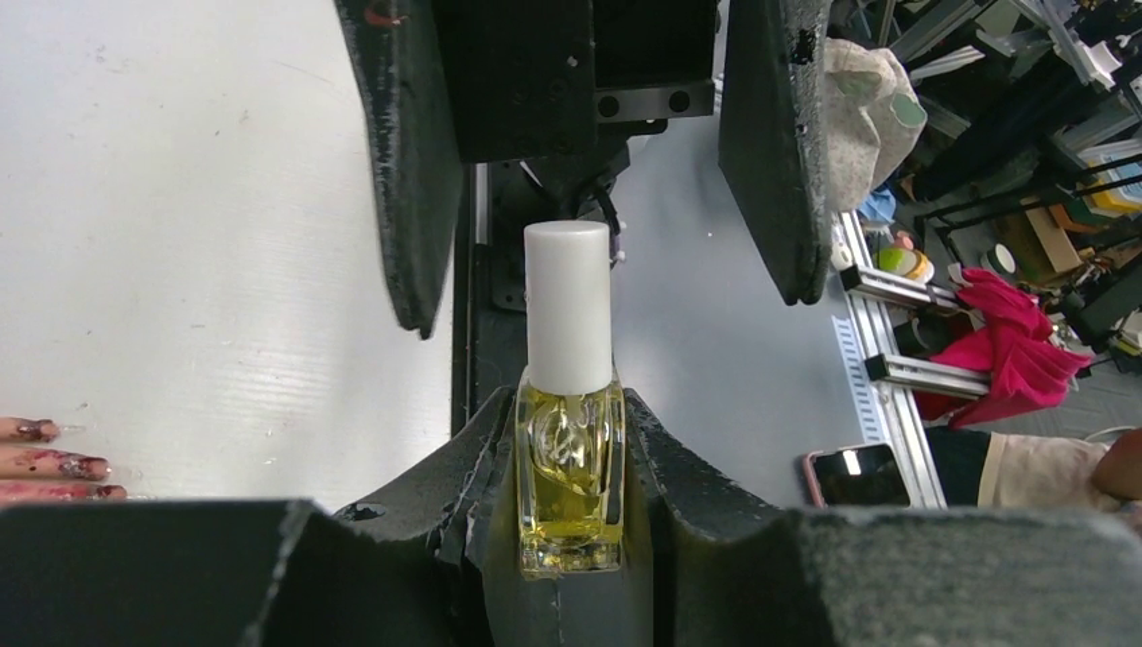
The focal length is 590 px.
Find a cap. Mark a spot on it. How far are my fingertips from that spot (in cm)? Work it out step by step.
Where the fingertips would meet: pixel (573, 402), depth ≈ 14.9 cm
Cap: pixel (564, 243), depth ≈ 10.8 cm
Ahead = object depth - fingertip depth = 10.8 - 14.9 = -4.1 cm
Right of the fingertips ≈ -0.1 cm
Down from the fingertips ≈ -3.4 cm
Straight-line distance = sqrt(ahead^2 + right^2 + down^2) = sqrt((-4.1)^2 + (-0.1)^2 + (-3.4)^2) = 5.3 cm
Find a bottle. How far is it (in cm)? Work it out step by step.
Pixel: (568, 398)
Opposite edges: (570, 221), (570, 572)
Span in pixels = 572 - 221 = 351 px
Actual span ≈ 6.8 cm
Depth = focal length * actual span / span in pixels = 590 * 6.8 / 351 = 11.4 cm
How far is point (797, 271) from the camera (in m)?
0.107
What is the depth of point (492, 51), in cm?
15.4
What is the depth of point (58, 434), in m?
0.313
